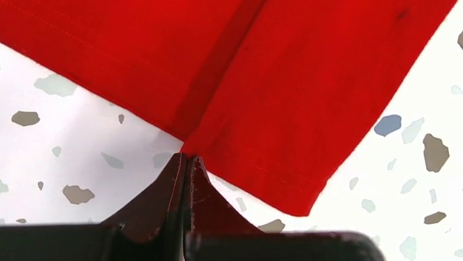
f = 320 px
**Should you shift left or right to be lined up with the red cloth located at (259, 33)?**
right

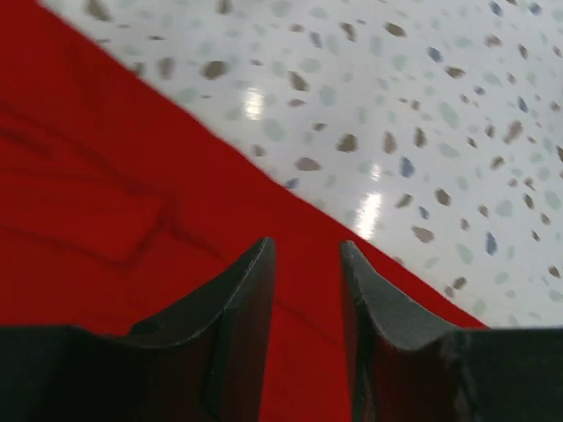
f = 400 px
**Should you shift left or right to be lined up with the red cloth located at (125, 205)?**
left

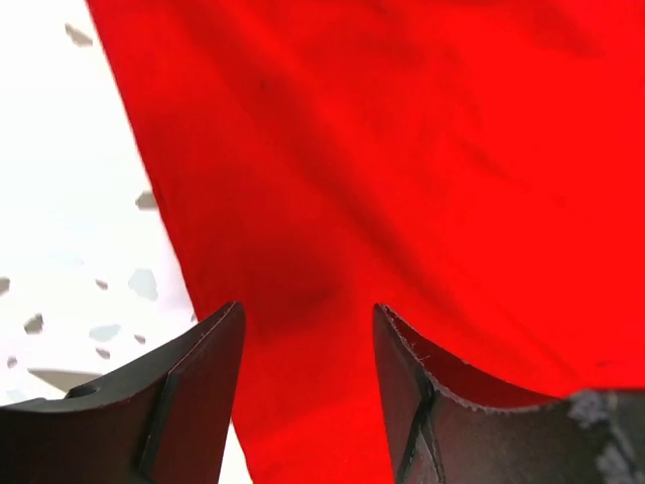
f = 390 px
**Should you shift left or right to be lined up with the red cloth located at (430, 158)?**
right

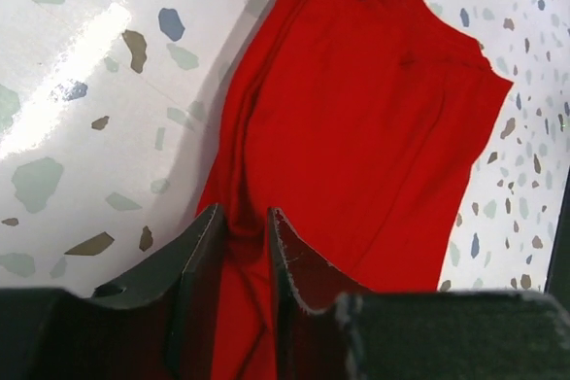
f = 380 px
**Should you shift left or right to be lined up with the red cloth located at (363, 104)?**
right

